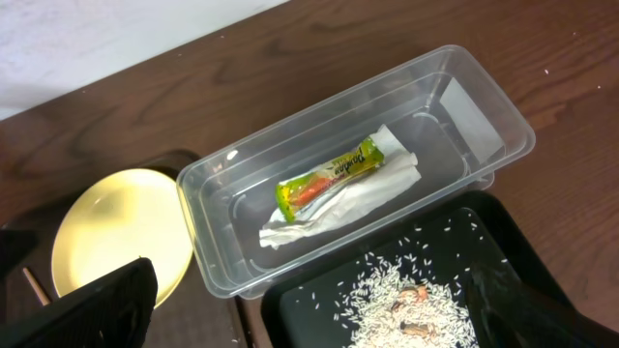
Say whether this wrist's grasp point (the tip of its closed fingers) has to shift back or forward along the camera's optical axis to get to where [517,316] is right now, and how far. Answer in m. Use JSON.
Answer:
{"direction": "back", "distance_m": 0.022}

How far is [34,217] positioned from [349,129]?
0.445m

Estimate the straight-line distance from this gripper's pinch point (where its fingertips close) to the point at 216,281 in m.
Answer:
0.201

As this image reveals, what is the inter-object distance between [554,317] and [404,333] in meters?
0.299

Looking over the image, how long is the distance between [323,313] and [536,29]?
1.541 ft

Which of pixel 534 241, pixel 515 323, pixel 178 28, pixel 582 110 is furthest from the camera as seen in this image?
pixel 178 28

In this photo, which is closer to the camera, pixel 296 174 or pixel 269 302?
pixel 269 302

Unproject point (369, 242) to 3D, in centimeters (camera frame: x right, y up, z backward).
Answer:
(7.2, -7.9, -35.7)

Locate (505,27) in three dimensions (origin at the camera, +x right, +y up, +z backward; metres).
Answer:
(0.279, 0.204, -0.437)

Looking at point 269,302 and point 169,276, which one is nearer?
point 269,302

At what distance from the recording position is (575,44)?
1.356 ft

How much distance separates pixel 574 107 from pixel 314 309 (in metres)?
0.400

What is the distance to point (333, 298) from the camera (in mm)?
344

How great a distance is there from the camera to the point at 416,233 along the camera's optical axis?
0.356 meters

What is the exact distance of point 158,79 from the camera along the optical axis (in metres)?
0.485

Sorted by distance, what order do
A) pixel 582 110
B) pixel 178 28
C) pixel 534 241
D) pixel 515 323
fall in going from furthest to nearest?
pixel 178 28, pixel 582 110, pixel 534 241, pixel 515 323

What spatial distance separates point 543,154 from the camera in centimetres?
37.2

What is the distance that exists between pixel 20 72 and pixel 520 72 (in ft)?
2.243

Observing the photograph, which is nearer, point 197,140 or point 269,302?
point 269,302

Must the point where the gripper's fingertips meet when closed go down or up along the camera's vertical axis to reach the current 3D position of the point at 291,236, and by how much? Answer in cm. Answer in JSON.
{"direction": "down", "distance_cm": 3.6}

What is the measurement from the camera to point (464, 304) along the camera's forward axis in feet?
1.070

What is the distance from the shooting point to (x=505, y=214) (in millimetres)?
313

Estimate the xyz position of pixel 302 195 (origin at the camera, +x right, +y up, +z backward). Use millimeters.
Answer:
(-5, -26, -354)

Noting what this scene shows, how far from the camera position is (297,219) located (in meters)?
0.355

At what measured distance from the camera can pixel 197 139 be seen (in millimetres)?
439

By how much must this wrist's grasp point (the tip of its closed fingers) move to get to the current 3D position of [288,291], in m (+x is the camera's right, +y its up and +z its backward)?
(-0.020, -0.099, -0.258)

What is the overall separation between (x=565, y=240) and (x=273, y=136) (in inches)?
13.19
